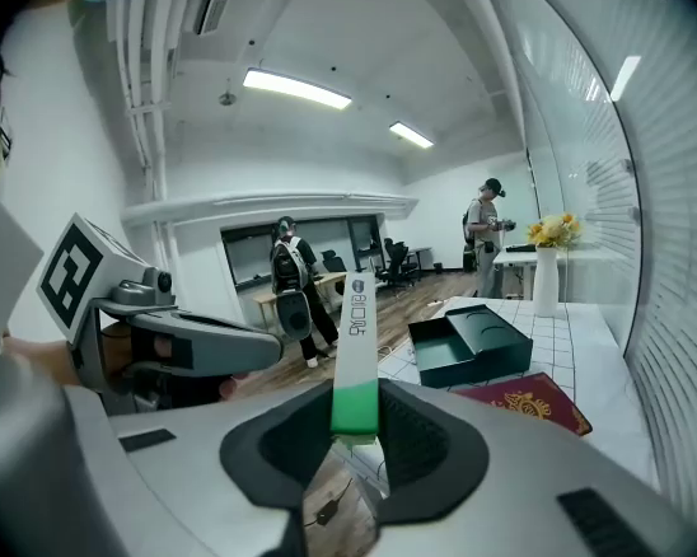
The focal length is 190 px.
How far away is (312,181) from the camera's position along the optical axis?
3192mm

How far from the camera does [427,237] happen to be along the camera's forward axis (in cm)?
462.1

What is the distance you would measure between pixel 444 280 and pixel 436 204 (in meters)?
1.891

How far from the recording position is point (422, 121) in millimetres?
3224

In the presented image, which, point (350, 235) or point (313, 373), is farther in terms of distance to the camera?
point (350, 235)

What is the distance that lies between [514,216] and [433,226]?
1875 mm

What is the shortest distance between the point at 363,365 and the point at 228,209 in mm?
2886

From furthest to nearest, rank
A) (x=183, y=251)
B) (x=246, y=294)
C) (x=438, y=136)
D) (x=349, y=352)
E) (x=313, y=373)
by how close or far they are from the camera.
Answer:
(x=438, y=136) → (x=246, y=294) → (x=183, y=251) → (x=313, y=373) → (x=349, y=352)

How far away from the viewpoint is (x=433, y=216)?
4.406 metres

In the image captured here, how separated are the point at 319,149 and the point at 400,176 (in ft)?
8.013

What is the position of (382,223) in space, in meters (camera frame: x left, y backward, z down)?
(-0.834, -4.683, -1.389)

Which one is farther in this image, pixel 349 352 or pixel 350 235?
pixel 350 235

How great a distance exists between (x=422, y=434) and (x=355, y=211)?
4.130 meters

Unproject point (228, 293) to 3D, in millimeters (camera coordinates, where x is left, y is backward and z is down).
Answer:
(1699, -2486, 194)

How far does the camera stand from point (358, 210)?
3.952 m

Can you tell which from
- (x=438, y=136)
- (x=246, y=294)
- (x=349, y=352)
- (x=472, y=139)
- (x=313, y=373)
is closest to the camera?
(x=349, y=352)

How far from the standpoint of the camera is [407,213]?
4.941m

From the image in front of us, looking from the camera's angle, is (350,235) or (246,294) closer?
(246,294)

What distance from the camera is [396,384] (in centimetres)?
8.9

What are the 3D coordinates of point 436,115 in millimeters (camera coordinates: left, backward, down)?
(-1740, -3028, -3339)

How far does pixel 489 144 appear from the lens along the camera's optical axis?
10.030ft

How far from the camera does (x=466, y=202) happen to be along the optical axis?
3.758m

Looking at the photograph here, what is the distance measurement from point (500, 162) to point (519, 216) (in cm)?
121.4
